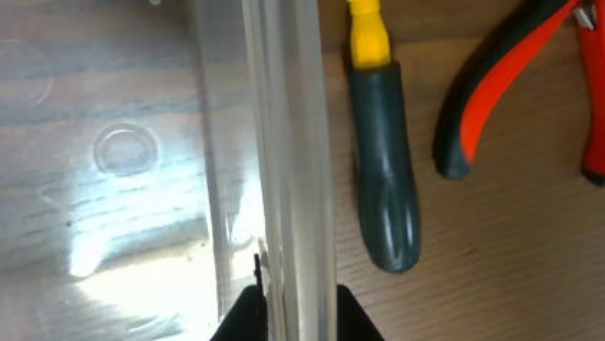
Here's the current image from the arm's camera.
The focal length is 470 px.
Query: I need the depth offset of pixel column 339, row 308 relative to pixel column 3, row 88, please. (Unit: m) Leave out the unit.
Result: -0.05
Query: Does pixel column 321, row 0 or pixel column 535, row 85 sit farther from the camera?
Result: pixel column 535, row 85
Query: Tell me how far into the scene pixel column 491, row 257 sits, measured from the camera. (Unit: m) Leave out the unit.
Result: 0.20
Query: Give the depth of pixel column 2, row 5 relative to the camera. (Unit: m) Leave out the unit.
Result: 0.13
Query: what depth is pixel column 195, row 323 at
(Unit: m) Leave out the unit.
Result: 0.18
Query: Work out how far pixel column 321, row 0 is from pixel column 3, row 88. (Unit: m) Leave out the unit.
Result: 0.10
